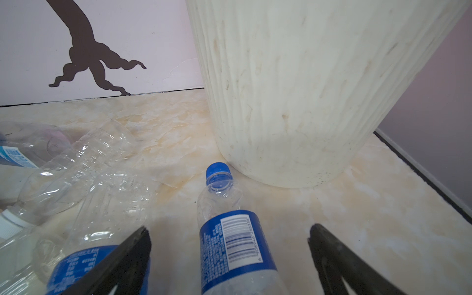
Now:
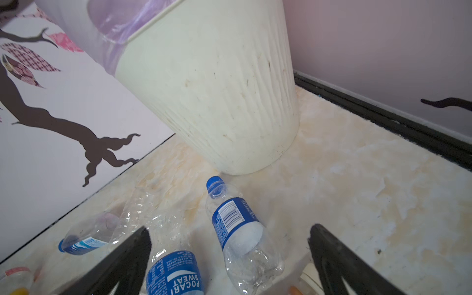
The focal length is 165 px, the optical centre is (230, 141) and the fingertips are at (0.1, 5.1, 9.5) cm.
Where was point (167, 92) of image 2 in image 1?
out of view
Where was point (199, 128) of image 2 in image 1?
[257, 85]
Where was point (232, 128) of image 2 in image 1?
[303, 112]
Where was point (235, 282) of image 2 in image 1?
out of view
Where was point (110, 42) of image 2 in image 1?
out of view
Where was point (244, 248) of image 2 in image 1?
out of view
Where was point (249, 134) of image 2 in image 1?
[314, 136]
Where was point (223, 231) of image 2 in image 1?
[220, 259]
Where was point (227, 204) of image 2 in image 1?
[238, 218]
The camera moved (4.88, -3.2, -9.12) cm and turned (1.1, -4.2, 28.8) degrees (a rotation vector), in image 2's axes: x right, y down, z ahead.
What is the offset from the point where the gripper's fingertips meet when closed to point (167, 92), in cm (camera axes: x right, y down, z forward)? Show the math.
Match in image 1: out of view, so can't triangulate
Depth by eye: about 18.2 cm
Right of the camera: about -6.9 cm
Down from the camera: about -5.1 cm
From the fingertips = (right, down, depth) - fingertips = (-6.9, -5.1, 18.2) - (0.1, 5.1, 9.5) = (-7.0, -10.2, 8.7) cm
If I closed now, would that point be between the fingertips? no
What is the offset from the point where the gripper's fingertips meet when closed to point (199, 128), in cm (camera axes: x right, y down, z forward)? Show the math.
Match in image 1: (257, 85)
Lens distortion: small
Without the rotation = (257, 85) rotated by (-1.1, 4.2, -28.8) degrees = (239, 79)
Parallax in y = 79 - 128 = -49 px
Pixels from centre = 79 - 141 = -62 px
Depth = (focal length * move down - pixels from centre * move ahead) / parallax = (165 * (-3.2) - (-62) * (-9.12)) / (-49) = (-528 - 565.44) / (-49) = -1093.44 / (-49) = 22.3 cm
Right of the camera: about -4.0 cm
Down from the camera: about -1.6 cm
From the fingertips = (right, down, depth) - fingertips = (-4.0, -1.6, 22.3) - (0.1, 5.1, 9.5) = (-4.1, -6.7, 12.8) cm
If I closed now, would that point be between the fingertips? no
